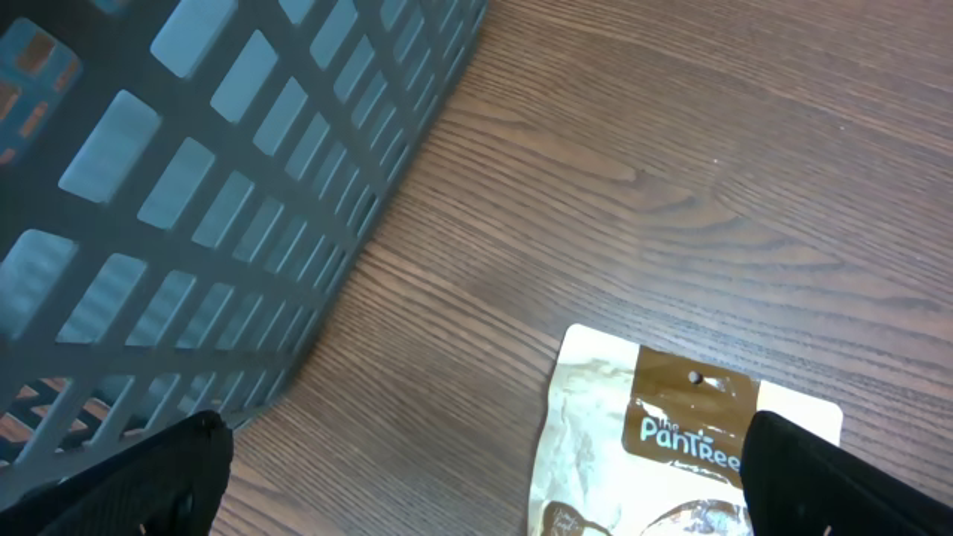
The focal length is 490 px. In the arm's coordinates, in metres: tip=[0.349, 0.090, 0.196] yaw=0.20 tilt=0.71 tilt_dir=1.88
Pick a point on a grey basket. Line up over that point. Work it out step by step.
Grey basket: at (216, 119)
Going straight down, the gripper lands at: (509, 409)
Gap right in the image ≈ -0.078 m
Gap up in the image ≈ 0.085 m
Image right, in the arm's axes = (cos(yaw), sin(yaw)) = (cos(0.20), sin(0.20)) = (0.980, 0.199)
Image up, in the arm's axes = (-sin(yaw), cos(yaw)) = (-0.199, 0.980)
Move = gap right * image right + gap up * image up = -0.078 * (0.980, 0.199) + 0.085 * (-0.199, 0.980) = (-0.093, 0.068) m
Target = tip + move = (0.349, 0.090) + (-0.093, 0.068) = (0.256, 0.158) m
Distance to move = sqrt((-0.093)^2 + 0.068^2) = 0.115 m
Already lined up (within 0.02 m)? 0.115 >= 0.02, so no
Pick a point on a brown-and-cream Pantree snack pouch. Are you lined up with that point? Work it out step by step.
Brown-and-cream Pantree snack pouch: at (649, 411)
Going straight down, the gripper lands at: (509, 409)
Gap right in the image ≈ 0.078 m
Gap up in the image ≈ 0.001 m
Image right, in the arm's axes = (cos(yaw), sin(yaw)) = (cos(0.20), sin(0.20)) = (0.980, 0.199)
Image up, in the arm's axes = (-sin(yaw), cos(yaw)) = (-0.199, 0.980)
Move = gap right * image right + gap up * image up = 0.078 * (0.980, 0.199) + 0.001 * (-0.199, 0.980) = (0.076, 0.017) m
Target = tip + move = (0.349, 0.090) + (0.076, 0.017) = (0.425, 0.107) m
Distance to move = sqrt(0.076^2 + 0.017^2) = 0.078 m
Lined up (within 0.02 m)? 0.078 >= 0.02, so no
